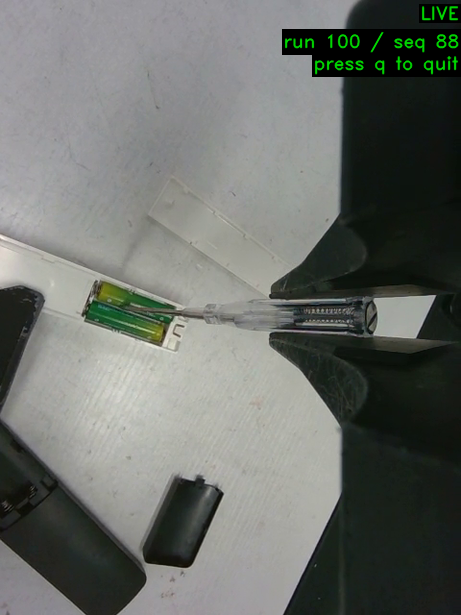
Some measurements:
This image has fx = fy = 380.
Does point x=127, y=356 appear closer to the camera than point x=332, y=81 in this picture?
yes
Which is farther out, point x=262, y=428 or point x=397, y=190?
point x=262, y=428
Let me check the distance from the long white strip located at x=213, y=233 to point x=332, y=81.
approximately 15.0 centimetres
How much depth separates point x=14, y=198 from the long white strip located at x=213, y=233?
approximately 5.0 centimetres
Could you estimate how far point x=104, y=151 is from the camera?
approximately 21.3 centimetres
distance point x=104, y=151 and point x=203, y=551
approximately 27.6 centimetres
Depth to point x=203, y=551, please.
approximately 27.2 centimetres
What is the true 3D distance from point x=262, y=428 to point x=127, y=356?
approximately 11.8 centimetres
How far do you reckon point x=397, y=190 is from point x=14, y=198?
approximately 21.4 centimetres
